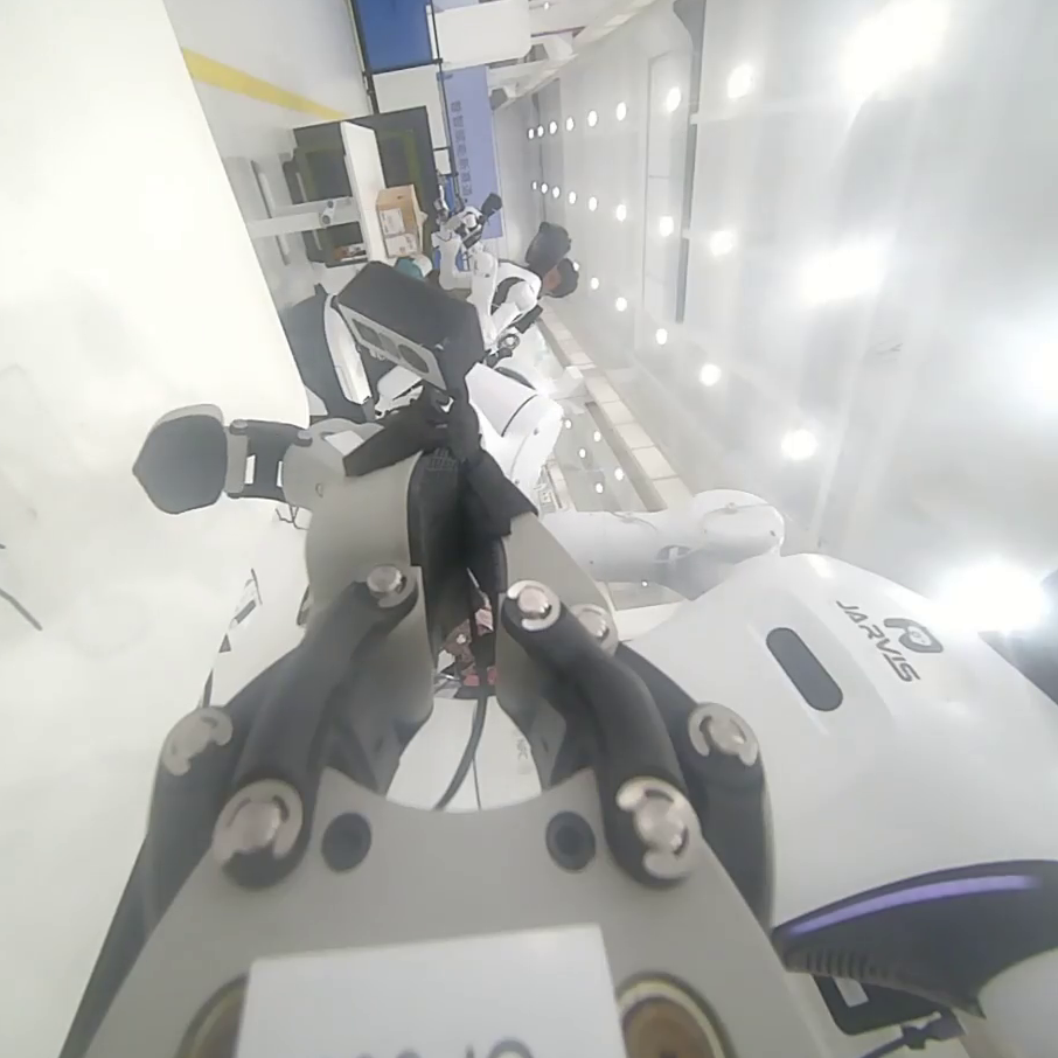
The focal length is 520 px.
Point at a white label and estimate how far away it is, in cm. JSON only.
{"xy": [514, 1011], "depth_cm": 4.7}
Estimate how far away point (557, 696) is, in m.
0.082
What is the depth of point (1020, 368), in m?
3.145
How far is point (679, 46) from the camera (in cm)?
507.0
